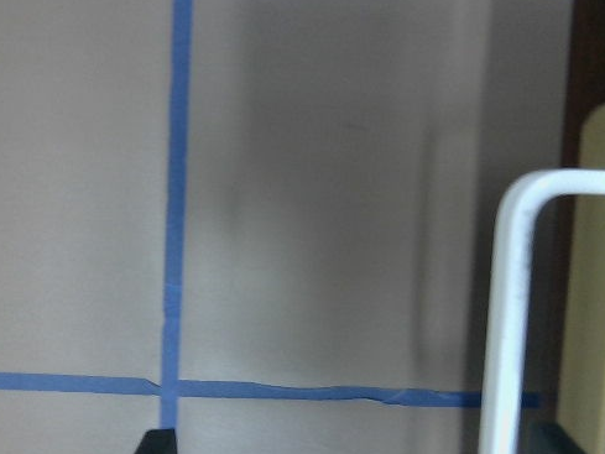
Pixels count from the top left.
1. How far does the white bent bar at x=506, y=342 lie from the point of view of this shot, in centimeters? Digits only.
18.5
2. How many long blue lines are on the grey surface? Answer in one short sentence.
There are two long blue lines.
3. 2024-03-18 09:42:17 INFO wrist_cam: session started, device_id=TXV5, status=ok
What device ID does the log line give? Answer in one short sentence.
The device ID is TXV5.
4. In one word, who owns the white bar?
Unknown
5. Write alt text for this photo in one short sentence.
A grey surface marked with crossing blue lines, with a curved white bar on the right.
